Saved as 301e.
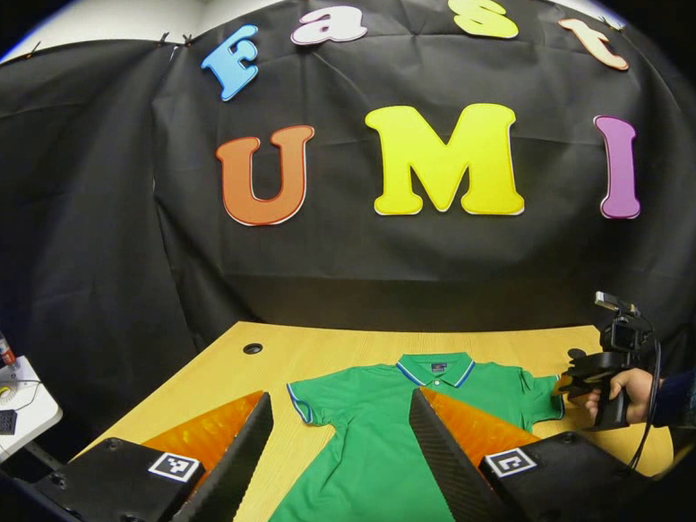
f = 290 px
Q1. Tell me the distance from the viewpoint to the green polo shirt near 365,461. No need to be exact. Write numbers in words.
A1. Thirty-one centimetres.

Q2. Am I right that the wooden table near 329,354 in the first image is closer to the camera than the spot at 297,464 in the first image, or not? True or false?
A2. False.

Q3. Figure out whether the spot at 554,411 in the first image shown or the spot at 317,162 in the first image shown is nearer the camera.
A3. The spot at 554,411 in the first image shown.

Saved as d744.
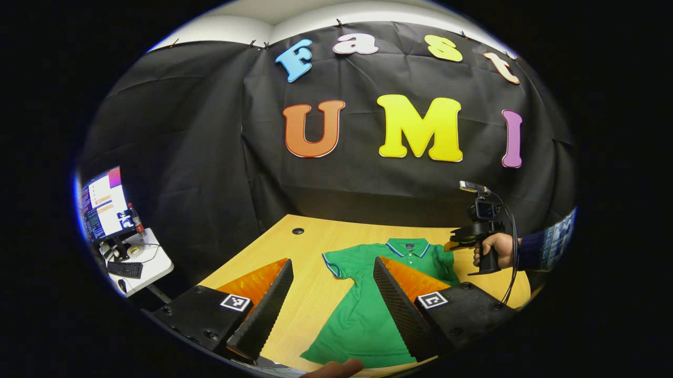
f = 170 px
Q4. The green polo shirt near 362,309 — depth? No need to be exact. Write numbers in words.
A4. Thirty centimetres.

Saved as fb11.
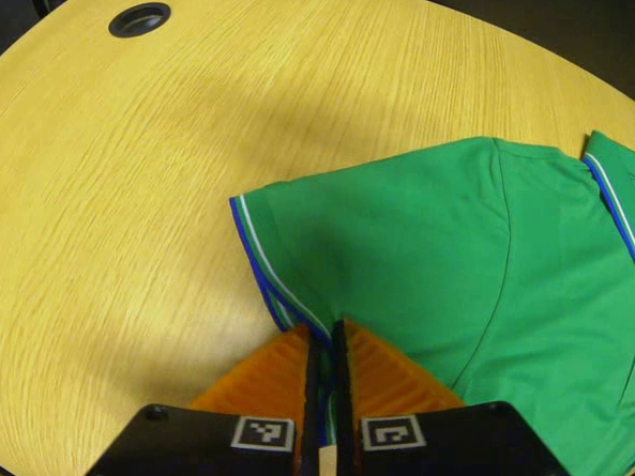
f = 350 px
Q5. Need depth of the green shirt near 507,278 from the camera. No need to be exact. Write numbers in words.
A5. Sixteen centimetres.

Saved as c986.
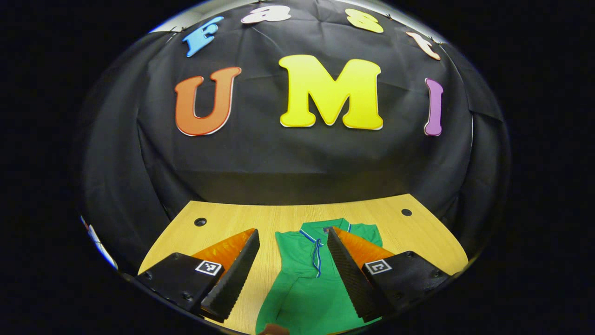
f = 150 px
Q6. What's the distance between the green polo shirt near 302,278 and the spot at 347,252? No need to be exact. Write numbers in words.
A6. Twenty-six centimetres.

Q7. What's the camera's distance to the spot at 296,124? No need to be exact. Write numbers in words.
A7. Forty-three centimetres.

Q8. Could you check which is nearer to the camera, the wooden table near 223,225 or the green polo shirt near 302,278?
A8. The green polo shirt.

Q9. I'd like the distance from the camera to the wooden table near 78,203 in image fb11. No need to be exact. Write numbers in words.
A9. Fifteen centimetres.

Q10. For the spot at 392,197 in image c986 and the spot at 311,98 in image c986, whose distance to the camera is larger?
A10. The spot at 392,197 in image c986.

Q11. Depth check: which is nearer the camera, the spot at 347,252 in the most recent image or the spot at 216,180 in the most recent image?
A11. The spot at 347,252 in the most recent image.

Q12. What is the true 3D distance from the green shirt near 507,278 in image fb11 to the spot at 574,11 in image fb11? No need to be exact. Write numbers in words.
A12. Twenty-seven centimetres.

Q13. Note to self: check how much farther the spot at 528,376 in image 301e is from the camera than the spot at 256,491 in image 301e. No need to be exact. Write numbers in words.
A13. Nineteen centimetres.

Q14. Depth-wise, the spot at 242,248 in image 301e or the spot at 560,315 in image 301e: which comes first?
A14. The spot at 560,315 in image 301e.

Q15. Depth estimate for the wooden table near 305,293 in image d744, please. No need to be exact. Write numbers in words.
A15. Thirty-six centimetres.

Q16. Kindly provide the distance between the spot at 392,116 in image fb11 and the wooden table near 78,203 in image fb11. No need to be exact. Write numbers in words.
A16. Eighteen centimetres.

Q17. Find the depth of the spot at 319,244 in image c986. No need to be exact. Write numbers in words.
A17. Thirty-seven centimetres.

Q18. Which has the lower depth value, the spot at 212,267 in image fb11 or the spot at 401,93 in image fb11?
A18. The spot at 212,267 in image fb11.

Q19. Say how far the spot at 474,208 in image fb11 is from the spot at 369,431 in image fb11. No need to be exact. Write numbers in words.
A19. Fourteen centimetres.

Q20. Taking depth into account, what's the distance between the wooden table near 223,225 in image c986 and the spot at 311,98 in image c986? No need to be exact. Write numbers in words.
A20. Fifty-six centimetres.

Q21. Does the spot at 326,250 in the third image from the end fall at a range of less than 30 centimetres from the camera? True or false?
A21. False.

